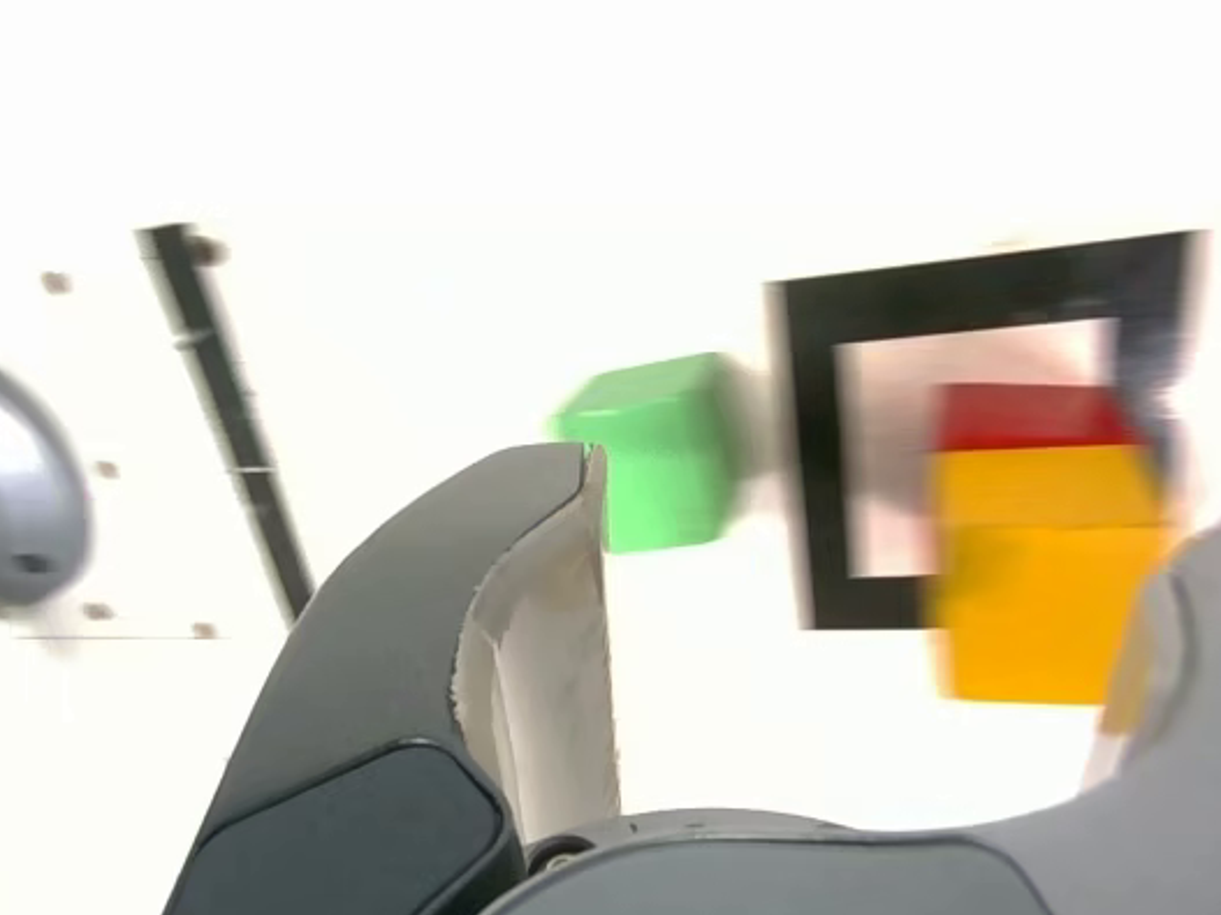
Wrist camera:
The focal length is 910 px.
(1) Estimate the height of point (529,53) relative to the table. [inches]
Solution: Around 0.0 inches
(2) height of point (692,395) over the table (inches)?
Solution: Around 1.5 inches
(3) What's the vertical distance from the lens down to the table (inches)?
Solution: Around 9.7 inches
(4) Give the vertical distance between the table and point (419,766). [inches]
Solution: Around 7.7 inches
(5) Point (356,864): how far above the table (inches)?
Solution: Around 8.0 inches
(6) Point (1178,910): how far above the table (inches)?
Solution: Around 7.9 inches
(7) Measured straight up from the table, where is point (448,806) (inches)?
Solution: Around 7.8 inches
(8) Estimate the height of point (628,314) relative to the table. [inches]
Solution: Around 0.0 inches
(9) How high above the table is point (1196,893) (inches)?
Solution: Around 7.8 inches
